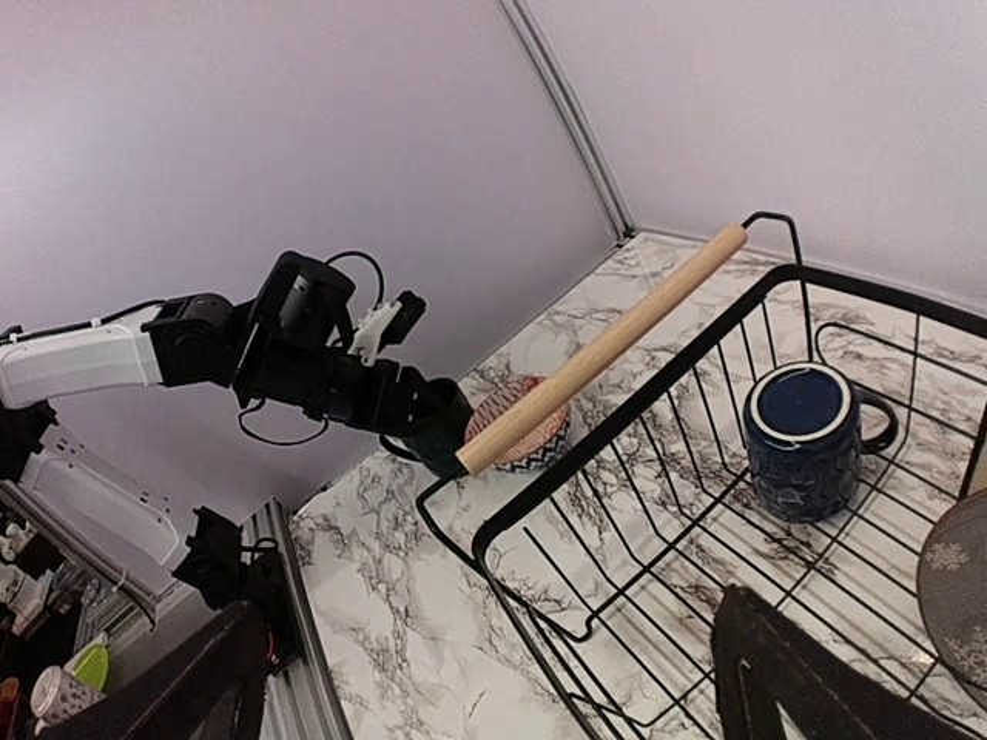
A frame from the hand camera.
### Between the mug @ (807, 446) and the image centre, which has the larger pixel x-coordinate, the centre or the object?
the object

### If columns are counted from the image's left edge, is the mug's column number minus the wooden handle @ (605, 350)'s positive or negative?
positive

